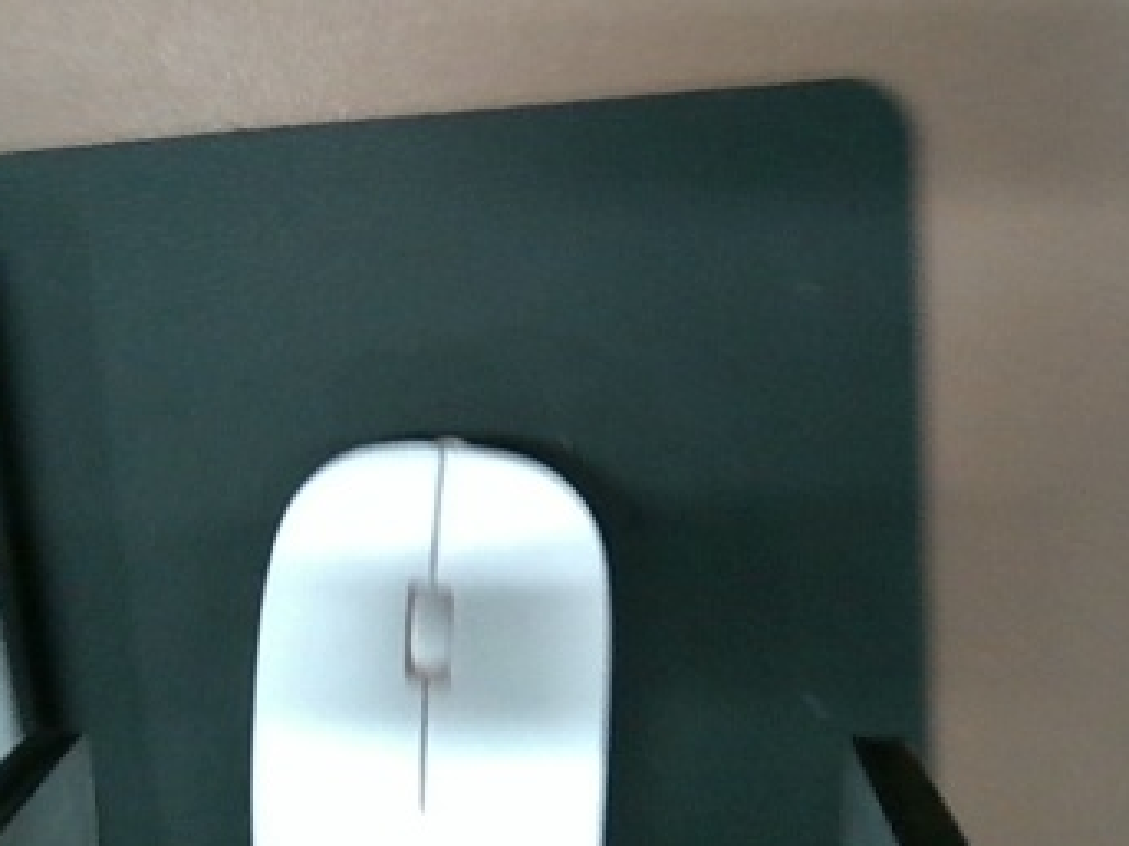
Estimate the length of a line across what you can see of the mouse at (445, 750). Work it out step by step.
Physical size: about 5.8 cm
Edge pixels: (251, 750), (607, 750)
Apparent size = 607 - 251 = 356 px
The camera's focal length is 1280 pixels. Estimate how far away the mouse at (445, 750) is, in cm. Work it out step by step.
Distance = focal length * physical size / apparent size = 1280 * 5.8 / 356 = 20.9 cm
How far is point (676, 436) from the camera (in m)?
0.21
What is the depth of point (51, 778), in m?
0.14
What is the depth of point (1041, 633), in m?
0.21
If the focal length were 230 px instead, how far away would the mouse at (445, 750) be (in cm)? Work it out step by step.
Distance = focal length * physical size / apparent size = 230 * 5.8 / 356 = 3.7 cm
